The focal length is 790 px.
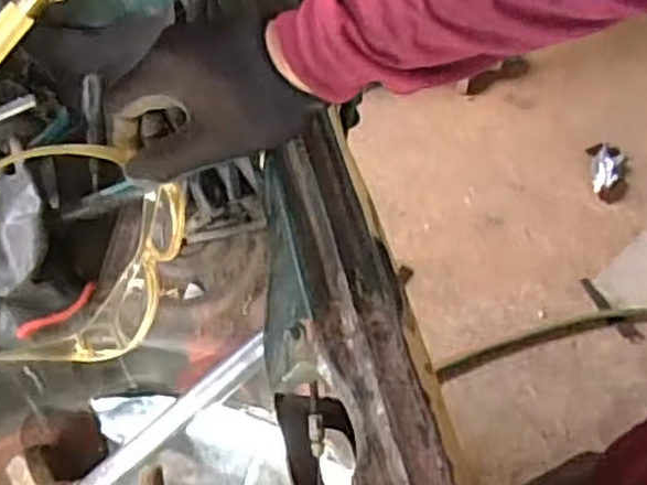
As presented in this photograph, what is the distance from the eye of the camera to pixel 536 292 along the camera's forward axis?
1694mm

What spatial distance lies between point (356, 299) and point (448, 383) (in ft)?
3.772

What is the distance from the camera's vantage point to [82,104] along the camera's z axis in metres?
0.799

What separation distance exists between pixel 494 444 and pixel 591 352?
0.295 metres

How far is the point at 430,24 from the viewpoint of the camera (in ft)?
1.423

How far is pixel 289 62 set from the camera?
44.7 centimetres

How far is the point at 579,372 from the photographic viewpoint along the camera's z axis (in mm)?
1602

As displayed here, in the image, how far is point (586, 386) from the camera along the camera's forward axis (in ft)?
5.205

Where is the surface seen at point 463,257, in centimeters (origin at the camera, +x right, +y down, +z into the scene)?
(28.6, 2.7, 173.3)

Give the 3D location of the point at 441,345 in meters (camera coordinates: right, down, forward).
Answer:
(0.221, 0.196, 1.603)

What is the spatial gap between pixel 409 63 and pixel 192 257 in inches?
13.11

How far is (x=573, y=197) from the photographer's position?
1855mm

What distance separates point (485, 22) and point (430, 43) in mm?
32

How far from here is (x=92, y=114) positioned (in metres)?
0.793

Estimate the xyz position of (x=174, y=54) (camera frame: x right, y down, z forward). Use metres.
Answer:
(-0.091, -0.114, 0.468)

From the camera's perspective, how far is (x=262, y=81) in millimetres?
463
